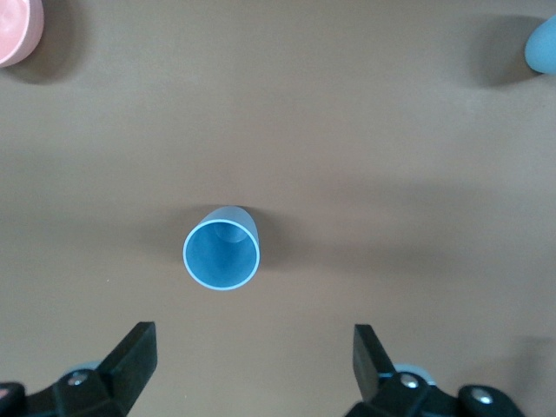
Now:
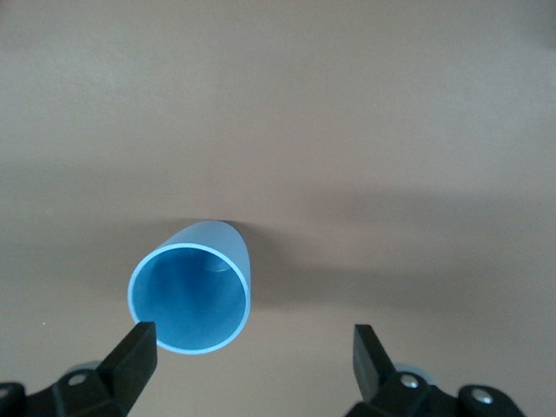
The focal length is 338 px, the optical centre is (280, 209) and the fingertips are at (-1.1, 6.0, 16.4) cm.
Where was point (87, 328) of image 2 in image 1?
[142, 284]
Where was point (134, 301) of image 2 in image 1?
[187, 259]
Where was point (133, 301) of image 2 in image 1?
[186, 259]
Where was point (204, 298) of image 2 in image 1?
[226, 259]
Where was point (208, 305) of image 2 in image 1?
[229, 263]
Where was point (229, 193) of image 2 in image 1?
[243, 186]
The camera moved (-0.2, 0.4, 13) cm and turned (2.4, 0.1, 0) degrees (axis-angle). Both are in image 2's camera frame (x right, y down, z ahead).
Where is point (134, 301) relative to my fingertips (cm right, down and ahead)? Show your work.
In image 1: (187, 259)
Lens distortion: small
Without the rotation = (187, 259) rotated by (-2.4, -0.1, 0) degrees = (186, 274)
Shift in x = 186 - 134 = 52 px
Pixels from centre = 186 - 280 = -94 px
Depth = (focal length * move right - pixels from centre * move ahead) / shift = (338 * (-0.2) - (-94) * 13) / 52 = (-67.6 - (-1222)) / 52 = 1154.4 / 52 = 22.2 cm
Right of the camera = (x - centre x) * depth / focal length = (134 - 280) * 22.2 / 338 = -9.6 cm
Down from the camera = (y - centre y) * depth / focal length = (301 - 209) * 22.2 / 338 = 6.0 cm
From the fingertips = (right, down, depth) - fingertips = (-9.6, 6.0, 22.2) - (-1.1, 6.0, 16.4) = (-8.5, 0.0, 5.8) cm
Between the fingers? no
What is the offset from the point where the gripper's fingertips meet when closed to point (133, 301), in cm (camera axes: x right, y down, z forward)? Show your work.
In image 1: (186, 259)
Lens distortion: small
Without the rotation = (186, 259) rotated by (-2.4, -0.1, 0) degrees = (185, 274)
Shift in x = 185 - 133 = 52 px
Pixels from centre = 185 - 280 = -95 px
Depth = (focal length * move right - pixels from centre * move ahead) / shift = (338 * (-0.2) - (-95) * 13) / 52 = (-67.6 - (-1235)) / 52 = 1167.4 / 52 = 22.5 cm
Right of the camera = (x - centre x) * depth / focal length = (133 - 280) * 22.5 / 338 = -9.8 cm
Down from the camera = (y - centre y) * depth / focal length = (301 - 209) * 22.5 / 338 = 6.1 cm
From the fingertips = (right, down, depth) - fingertips = (-9.8, 6.1, 22.5) - (-1.1, 6.0, 16.4) = (-8.7, 0.1, 6.1) cm
Between the fingers? no
